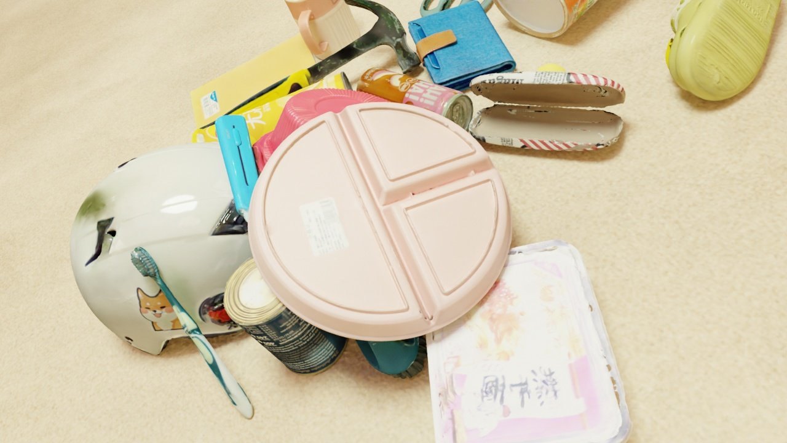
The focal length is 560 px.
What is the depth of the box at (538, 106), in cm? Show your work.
Edge pixels: (470, 123), (623, 126)
Real size ~ 16.0 cm
Size in the image = sqrt((623 - 470)**2 + (126 - 123)**2) = 153 px
Distance = focal length * real size / size in the image = 560 * 16.0 / 153 = 58.6 cm
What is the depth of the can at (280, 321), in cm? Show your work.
Edge pixels: (229, 278), (331, 365)
Real size ~ 12.3 cm
Size in the image = sqrt((331 - 229)**2 + (365 - 278)**2) = 134 px
Distance = focal length * real size / size in the image = 560 * 12.3 / 134 = 51.4 cm
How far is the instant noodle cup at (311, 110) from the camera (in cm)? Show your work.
Edge pixels: (258, 171), (386, 99)
Real size ~ 15.7 cm
Size in the image = sqrt((386 - 258)**2 + (171 - 99)**2) = 147 px
Distance = focal length * real size / size in the image = 560 * 15.7 / 147 = 59.8 cm
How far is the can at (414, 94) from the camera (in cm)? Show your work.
Edge pixels: (360, 76), (472, 117)
Real size ~ 14.4 cm
Size in the image = sqrt((472 - 360)**2 + (117 - 76)**2) = 119 px
Distance = focal length * real size / size in the image = 560 * 14.4 / 119 = 67.8 cm
